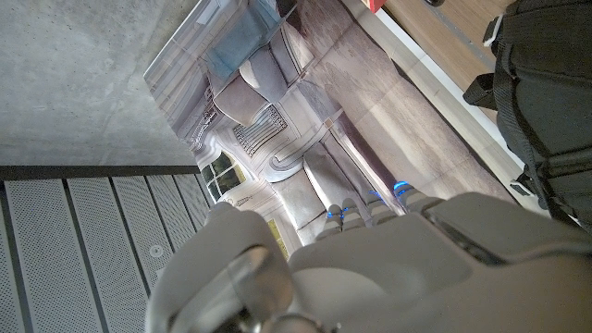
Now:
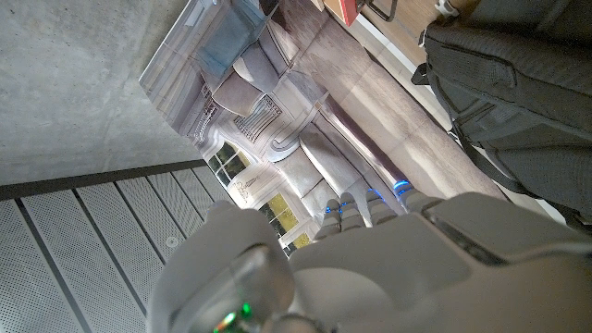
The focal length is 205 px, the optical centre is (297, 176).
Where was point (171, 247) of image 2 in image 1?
[154, 257]
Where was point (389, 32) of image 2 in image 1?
[428, 41]
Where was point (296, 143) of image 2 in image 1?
[299, 164]
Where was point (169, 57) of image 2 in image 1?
[177, 55]
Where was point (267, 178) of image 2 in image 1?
[262, 199]
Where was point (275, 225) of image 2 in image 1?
hidden
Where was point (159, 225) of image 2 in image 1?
[147, 230]
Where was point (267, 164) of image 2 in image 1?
[264, 183]
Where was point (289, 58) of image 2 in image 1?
[302, 66]
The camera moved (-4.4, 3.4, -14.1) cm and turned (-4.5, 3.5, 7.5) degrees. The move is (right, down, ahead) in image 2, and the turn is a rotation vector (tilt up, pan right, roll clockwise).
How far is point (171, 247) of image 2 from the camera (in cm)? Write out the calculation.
In image 1: (154, 257)
Lens distortion: small, but non-square pixels can throw off triangulation
Depth by eye ≈ 137.5 cm
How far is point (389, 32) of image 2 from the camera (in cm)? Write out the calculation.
In image 1: (428, 41)
Lens distortion: small, but non-square pixels can throw off triangulation
Depth by eye ≈ 57.4 cm
